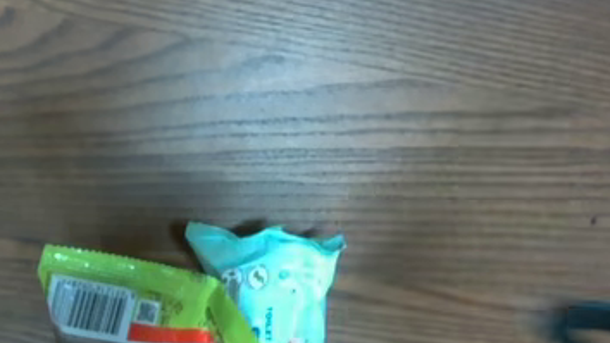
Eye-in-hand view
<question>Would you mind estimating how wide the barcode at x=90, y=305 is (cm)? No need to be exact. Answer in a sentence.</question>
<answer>A gripper closing on the barcode at x=90, y=305 needs an opening of about 2 centimeters.</answer>
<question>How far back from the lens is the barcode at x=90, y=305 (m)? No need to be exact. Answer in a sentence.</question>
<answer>In this image, the depth of the barcode at x=90, y=305 is roughly 0.24 meters.</answer>
